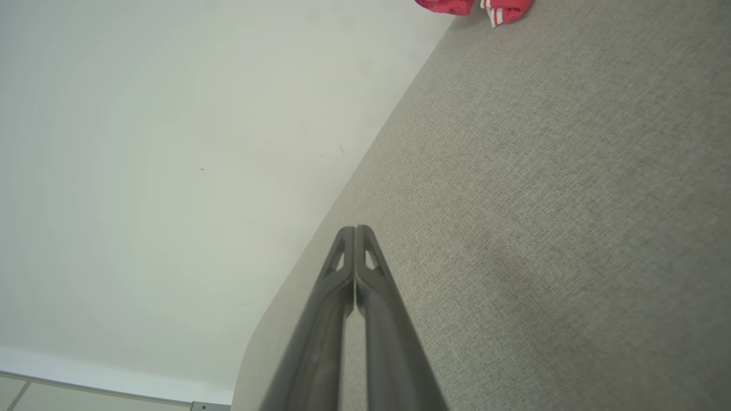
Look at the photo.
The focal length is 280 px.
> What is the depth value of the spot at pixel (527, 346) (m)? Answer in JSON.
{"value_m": 0.141}
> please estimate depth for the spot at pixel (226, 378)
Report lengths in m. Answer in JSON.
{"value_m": 0.981}
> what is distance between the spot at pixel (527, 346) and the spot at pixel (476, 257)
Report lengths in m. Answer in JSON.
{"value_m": 0.062}
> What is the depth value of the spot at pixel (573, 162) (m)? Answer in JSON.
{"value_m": 0.158}
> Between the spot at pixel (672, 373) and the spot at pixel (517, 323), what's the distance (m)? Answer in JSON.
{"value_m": 0.061}
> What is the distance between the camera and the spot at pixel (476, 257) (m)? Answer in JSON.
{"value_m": 0.187}
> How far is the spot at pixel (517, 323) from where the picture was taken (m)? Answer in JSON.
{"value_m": 0.149}
